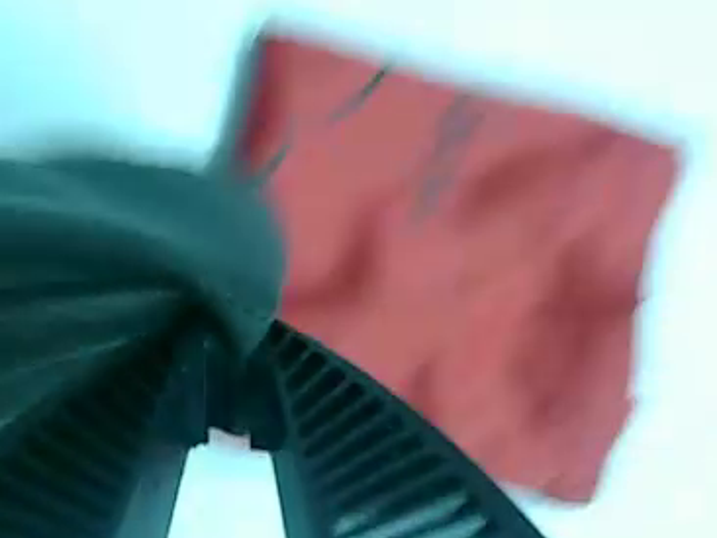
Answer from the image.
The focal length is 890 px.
(1) Given the spot at [661, 87] and the spot at [238, 108], return the one closer to the camera. Reply in plain English.
Solution: The spot at [238, 108].
(2) Say how far the spot at [543, 65] is from the folded red shirt @ [461, 247]. Reply in plain English.
Solution: Estimated: 0.084m.
(3) Could you work out the distance between the spot at [678, 345] and the spot at [696, 272]? Reply in plain English.
Solution: Just about 0.029m.
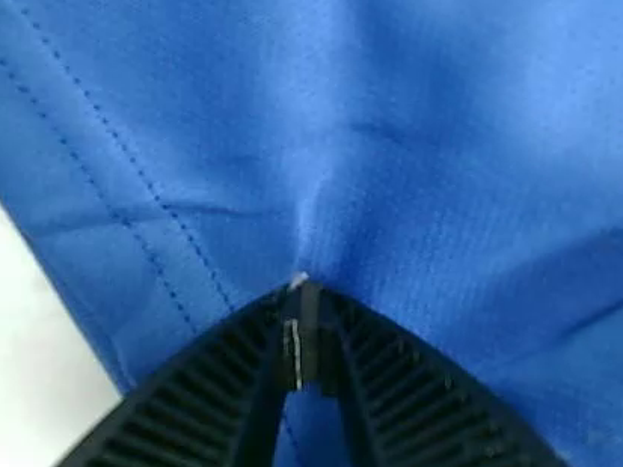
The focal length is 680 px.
(4) Given the spot at [527, 220] and the spot at [227, 374], return the one closer to the camera. Reply in plain English.
Solution: The spot at [227, 374].
(5) Say how far the blue shirt @ [480, 100] is from the spot at [527, 220]. Reply in plain English.
Solution: Estimated: 0.025m.
(6) Could you work out the distance between the spot at [5, 161] and the spot at [454, 466]? Reply in plain English.
Solution: Just about 0.085m.
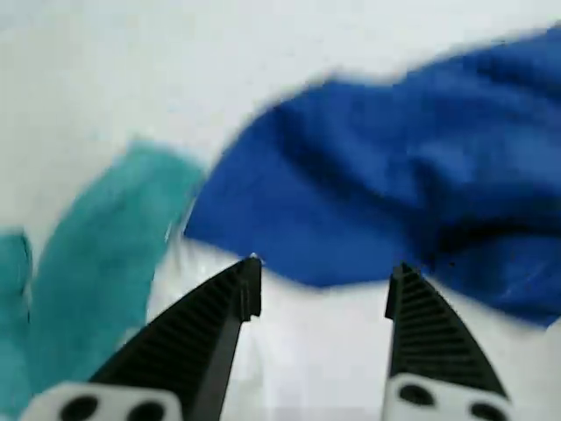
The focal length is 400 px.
(7) Say how far the teal shirt @ [96, 263] is from the blue shirt @ [394, 175]. Reply in plain English.
Solution: Estimated: 0.213m.
(8) Could you work out the distance between the spot at [138, 309] and the spot at [211, 216]? Reply in plain English.
Solution: Just about 0.083m.
